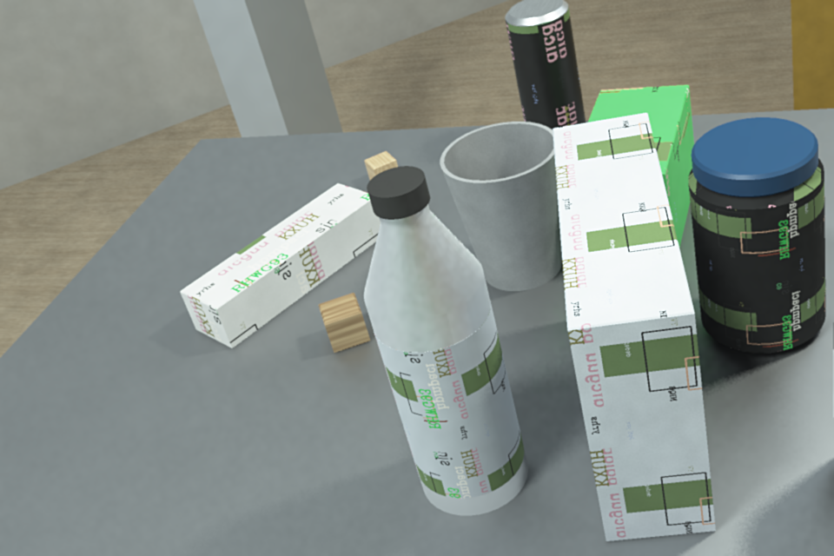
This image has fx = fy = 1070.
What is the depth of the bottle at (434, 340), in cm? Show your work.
Real size ~ 6.3 cm
Edge pixels: (381, 354), (495, 326)
Size in the image = sqrt((495 - 381)**2 + (354 - 326)**2) = 117 px
Distance = focal length * real size / size in the image = 1070 * 6.3 / 117 = 57.6 cm
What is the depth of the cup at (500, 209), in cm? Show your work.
Real size ~ 12.4 cm
Edge pixels: (494, 124), (507, 290)
Size in the image = sqrt((507 - 494)**2 + (290 - 124)**2) = 167 px
Distance = focal length * real size / size in the image = 1070 * 12.4 / 167 = 79.4 cm
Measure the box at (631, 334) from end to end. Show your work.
Real size ~ 25.0 cm
Edge pixels: (610, 119), (652, 536)
Size in the image = sqrt((652 - 610)**2 + (536 - 119)**2) = 419 px
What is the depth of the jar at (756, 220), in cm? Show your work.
Real size ~ 14.7 cm
Edge pixels: (755, 117), (759, 353)
Size in the image = sqrt((759 - 755)**2 + (353 - 117)**2) = 236 px
Distance = focal length * real size / size in the image = 1070 * 14.7 / 236 = 66.6 cm
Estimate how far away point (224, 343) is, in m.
0.823
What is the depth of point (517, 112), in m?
2.978
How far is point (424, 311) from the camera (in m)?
0.544
